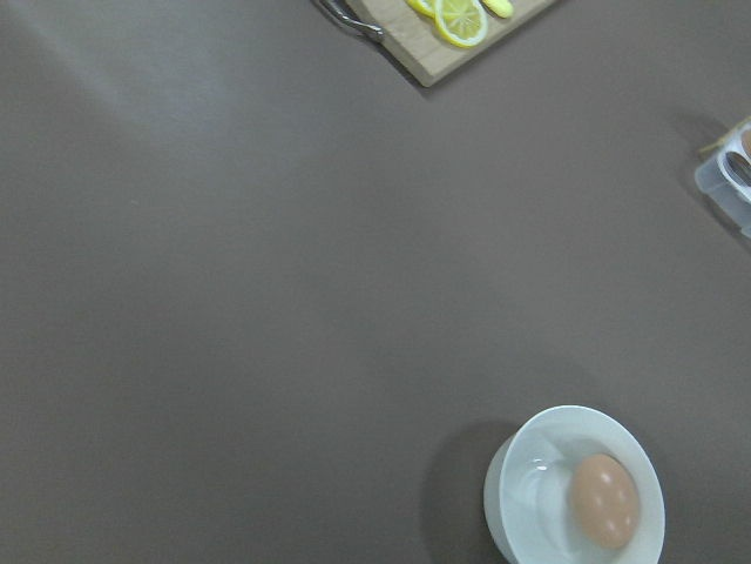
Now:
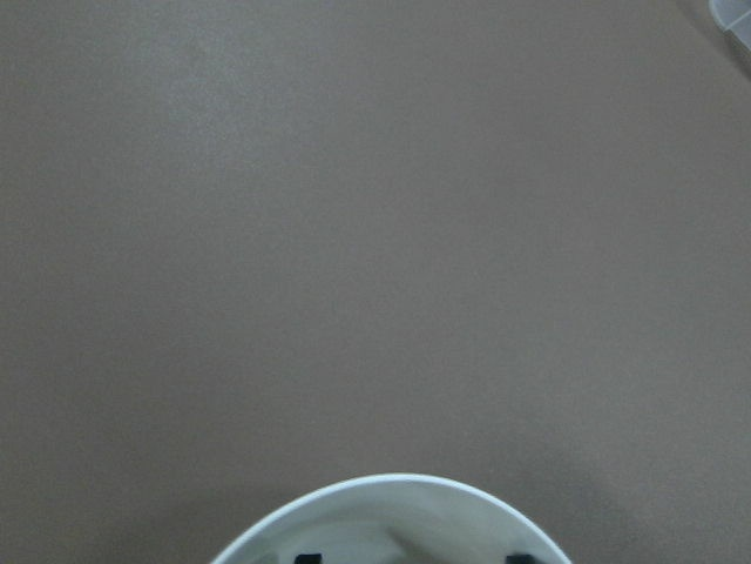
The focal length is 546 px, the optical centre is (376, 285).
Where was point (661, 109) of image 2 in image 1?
[670, 242]
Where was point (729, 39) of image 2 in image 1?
[707, 199]
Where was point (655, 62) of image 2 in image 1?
[666, 215]
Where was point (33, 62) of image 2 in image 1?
[398, 239]
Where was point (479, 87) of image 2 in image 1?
[582, 237]
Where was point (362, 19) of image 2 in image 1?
[525, 204]
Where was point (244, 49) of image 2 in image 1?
[478, 225]
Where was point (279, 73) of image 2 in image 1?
[494, 236]
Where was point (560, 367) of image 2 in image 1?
[632, 376]
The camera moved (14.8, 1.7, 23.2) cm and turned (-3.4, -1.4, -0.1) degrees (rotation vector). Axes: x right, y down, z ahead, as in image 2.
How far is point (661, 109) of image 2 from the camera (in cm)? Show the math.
Same point in image 1: (670, 242)
Lens distortion: small
Corrected for the turn = (670, 242) rotated by (3.4, 1.4, 0.1) degrees = (690, 209)
Disparity in y = 209 − 109 = 100 px
Pixels from centre = 209 − 285 = -76 px
Depth = (focal length × move down − pixels from centre × move ahead) ÷ disparity = (546 × 1.7 − (-76) × 23.2) ÷ 100 = (928.2 − (-1763.2)) ÷ 100 = 2691.4 ÷ 100 = 26.9 cm
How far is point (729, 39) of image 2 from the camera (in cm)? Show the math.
Same point in image 1: (707, 199)
Lens distortion: small
Corrected for the turn = (707, 199) rotated by (3.4, 1.4, 0.1) degrees = (730, 164)
Disparity in y = 164 − 39 = 125 px
Pixels from centre = 164 − 285 = -121 px
Depth = (focal length × move down − pixels from centre × move ahead) ÷ disparity = (546 × 1.7 − (-121) × 23.2) ÷ 125 = (928.2 − (-2807.2)) ÷ 125 = 3735.4 ÷ 125 = 29.9 cm
